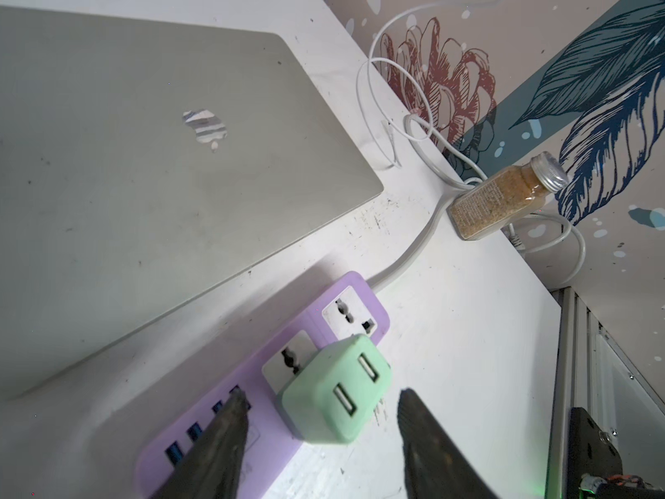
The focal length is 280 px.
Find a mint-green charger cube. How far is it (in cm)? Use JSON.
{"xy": [331, 397], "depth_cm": 11.2}
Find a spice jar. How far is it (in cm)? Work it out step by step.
Location: (511, 194)
Edges: (497, 173), (519, 218)
Size in pixels = √((519 - 497)² + (218 - 173)²) = 50 px
True size ≈ 5.4 cm
Depth = focal length × true size / size in pixels = 280 × 5.4 / 50 = 30.2 cm
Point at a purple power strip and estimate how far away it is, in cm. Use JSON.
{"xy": [273, 445], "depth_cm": 13.3}
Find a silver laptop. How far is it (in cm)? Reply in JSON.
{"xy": [137, 153], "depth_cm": 17.8}
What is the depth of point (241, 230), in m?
0.194
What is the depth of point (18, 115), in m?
0.154
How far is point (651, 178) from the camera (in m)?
0.370
